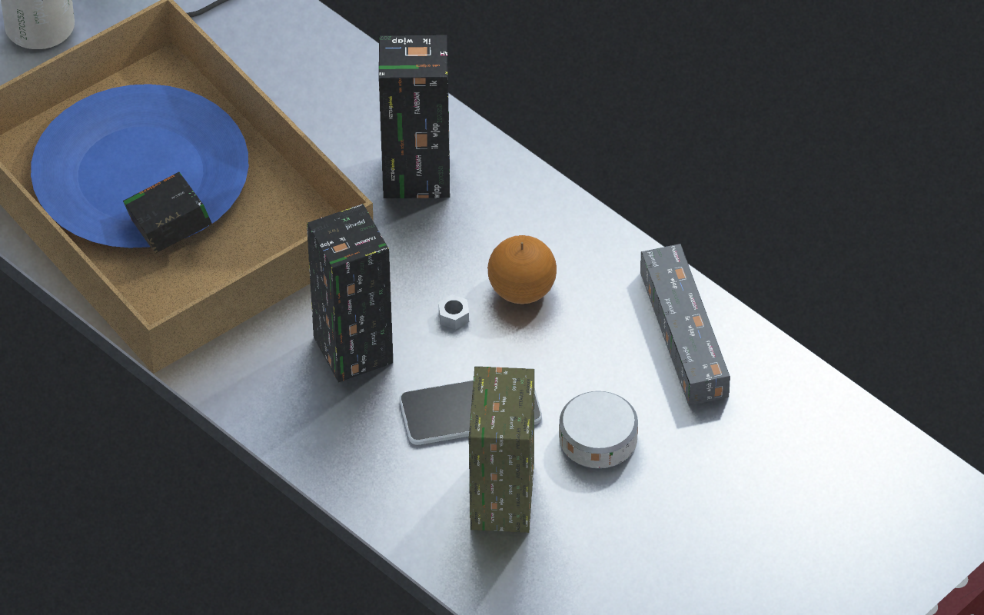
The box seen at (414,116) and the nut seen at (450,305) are twenty-one centimetres apart.
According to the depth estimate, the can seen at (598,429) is four hundred forty-eight centimetres from the camera.
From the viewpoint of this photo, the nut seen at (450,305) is four hundred sixty-three centimetres away.
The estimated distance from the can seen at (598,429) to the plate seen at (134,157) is sixty-seven centimetres.
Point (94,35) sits four hundred eighty centimetres from the camera.
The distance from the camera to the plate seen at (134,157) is four hundred seventy-seven centimetres.
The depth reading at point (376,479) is four hundred forty-eight centimetres.
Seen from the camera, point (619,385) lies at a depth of four hundred fifty-six centimetres.
